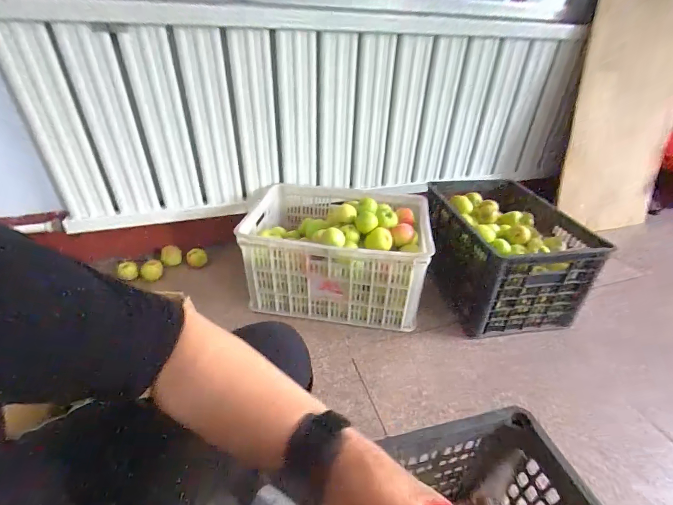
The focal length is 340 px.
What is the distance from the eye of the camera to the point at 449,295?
96.1cm

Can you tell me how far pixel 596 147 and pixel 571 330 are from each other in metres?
0.974

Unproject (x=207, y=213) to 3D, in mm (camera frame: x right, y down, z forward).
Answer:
(-448, -135, 1174)

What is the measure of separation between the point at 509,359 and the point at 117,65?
4.474 feet

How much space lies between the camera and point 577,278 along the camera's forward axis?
918 mm

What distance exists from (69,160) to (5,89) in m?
0.219

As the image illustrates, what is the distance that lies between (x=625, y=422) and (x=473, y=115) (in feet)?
3.821

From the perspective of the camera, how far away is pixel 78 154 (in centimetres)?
105.6

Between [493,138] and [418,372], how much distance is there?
1142 mm

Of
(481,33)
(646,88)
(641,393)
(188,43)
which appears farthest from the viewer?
(646,88)

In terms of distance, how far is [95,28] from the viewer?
33.07 inches

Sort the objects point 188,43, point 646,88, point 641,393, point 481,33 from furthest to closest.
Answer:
point 646,88 > point 481,33 > point 188,43 > point 641,393

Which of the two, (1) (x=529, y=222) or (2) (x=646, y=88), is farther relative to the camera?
(2) (x=646, y=88)

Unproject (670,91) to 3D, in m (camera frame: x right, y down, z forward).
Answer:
(1.278, -0.614, 1.296)

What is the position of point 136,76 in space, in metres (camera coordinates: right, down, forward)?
(-0.605, -0.531, 1.023)

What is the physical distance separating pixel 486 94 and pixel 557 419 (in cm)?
117.2

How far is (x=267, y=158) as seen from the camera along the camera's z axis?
1930 millimetres

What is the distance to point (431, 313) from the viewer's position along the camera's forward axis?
0.988 metres

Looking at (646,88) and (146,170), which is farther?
(646,88)

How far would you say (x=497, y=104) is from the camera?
55.16 inches

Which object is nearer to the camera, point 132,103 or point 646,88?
point 132,103

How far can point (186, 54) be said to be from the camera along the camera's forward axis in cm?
103.4

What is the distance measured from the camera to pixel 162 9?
905 millimetres
